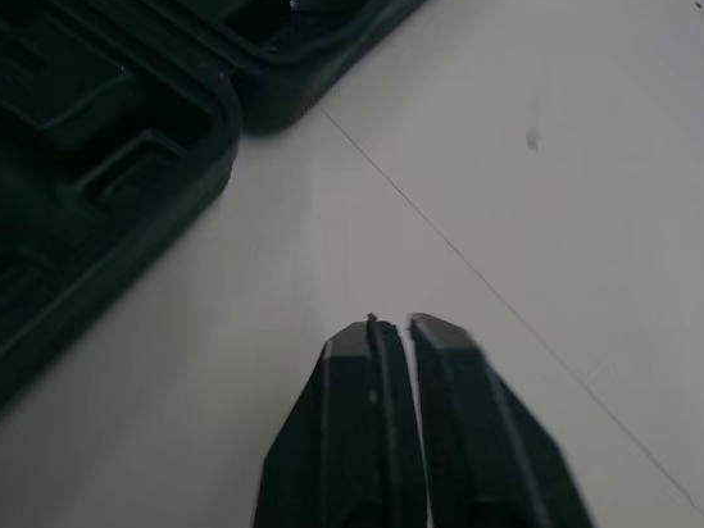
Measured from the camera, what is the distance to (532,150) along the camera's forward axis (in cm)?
19.8

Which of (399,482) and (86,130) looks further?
(86,130)

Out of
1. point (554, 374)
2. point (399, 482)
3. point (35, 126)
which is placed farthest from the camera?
point (554, 374)

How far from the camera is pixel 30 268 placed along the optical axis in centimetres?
12.0

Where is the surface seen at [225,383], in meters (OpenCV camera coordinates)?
(-0.031, 0.029, 0.119)

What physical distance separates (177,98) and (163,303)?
0.187 ft

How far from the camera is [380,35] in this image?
198 millimetres

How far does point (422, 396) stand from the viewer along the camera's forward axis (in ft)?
0.24

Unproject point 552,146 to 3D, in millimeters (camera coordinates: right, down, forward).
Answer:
(80, -47, 203)

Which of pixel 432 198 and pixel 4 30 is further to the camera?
pixel 432 198

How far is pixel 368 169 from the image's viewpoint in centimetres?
16.9

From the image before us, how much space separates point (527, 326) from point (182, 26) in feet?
0.45

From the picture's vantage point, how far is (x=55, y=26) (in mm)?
139

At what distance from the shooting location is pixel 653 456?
0.481 feet

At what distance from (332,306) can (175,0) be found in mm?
100

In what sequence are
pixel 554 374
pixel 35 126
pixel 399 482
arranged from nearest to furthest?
pixel 399 482 < pixel 35 126 < pixel 554 374

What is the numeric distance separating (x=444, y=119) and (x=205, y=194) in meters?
0.10

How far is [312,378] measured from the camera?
7.4cm

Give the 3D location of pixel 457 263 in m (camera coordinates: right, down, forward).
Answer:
(0.033, 0.000, 0.162)

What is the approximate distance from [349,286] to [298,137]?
0.05m

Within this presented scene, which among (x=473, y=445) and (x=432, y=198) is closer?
(x=473, y=445)

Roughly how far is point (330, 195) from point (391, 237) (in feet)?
0.08

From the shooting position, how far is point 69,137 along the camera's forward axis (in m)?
0.13
